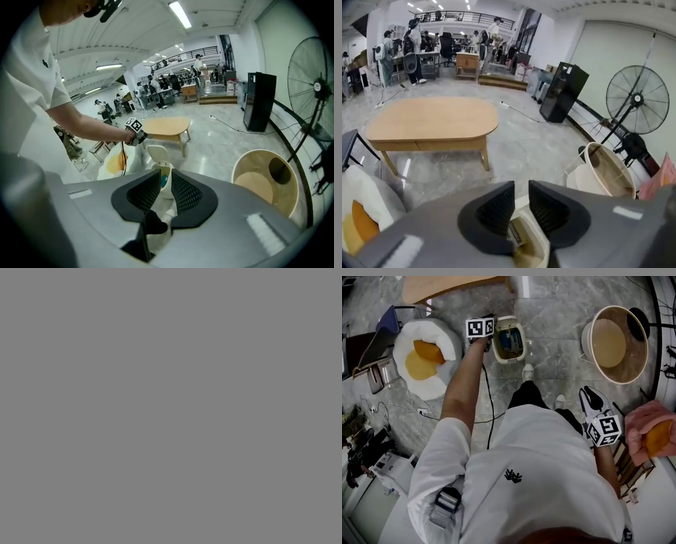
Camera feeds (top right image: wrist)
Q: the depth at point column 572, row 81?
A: 122.7 centimeters
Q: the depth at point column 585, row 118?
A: 168.0 centimeters
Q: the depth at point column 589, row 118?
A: 165.8 centimeters
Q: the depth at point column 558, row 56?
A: 212.0 centimeters
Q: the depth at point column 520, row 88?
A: 287.7 centimeters
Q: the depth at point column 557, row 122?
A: 178.6 centimeters
